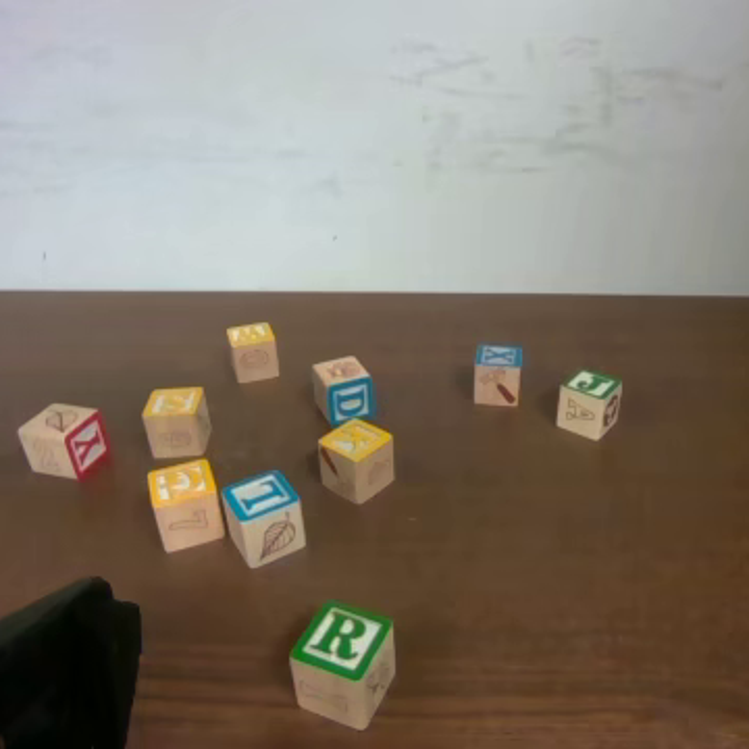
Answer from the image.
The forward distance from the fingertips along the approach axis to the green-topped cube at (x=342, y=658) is 11.1 centimeters.
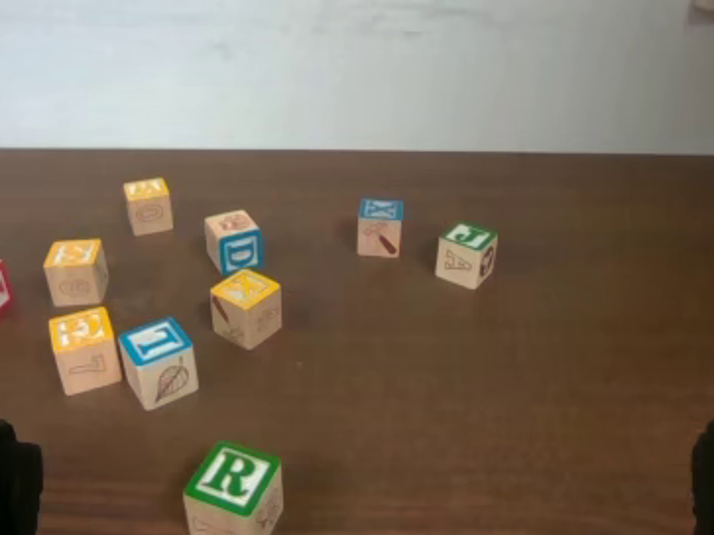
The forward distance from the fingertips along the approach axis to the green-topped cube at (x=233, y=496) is 11.1 centimeters.
